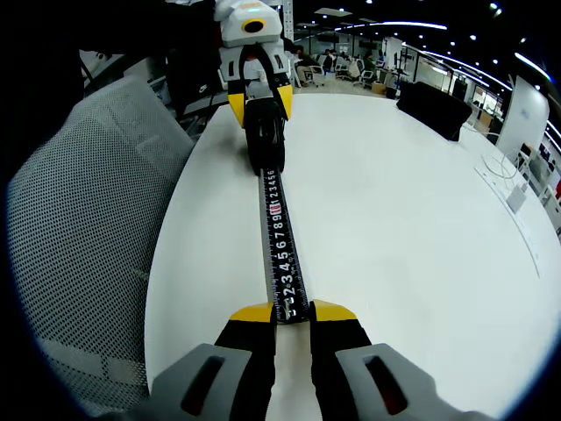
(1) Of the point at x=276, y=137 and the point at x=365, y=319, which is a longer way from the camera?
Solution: The point at x=276, y=137.
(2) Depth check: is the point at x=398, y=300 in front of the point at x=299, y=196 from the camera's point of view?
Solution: Yes.
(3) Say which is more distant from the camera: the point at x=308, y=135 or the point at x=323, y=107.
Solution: The point at x=323, y=107.
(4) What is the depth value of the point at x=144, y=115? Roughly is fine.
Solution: 199 millimetres.
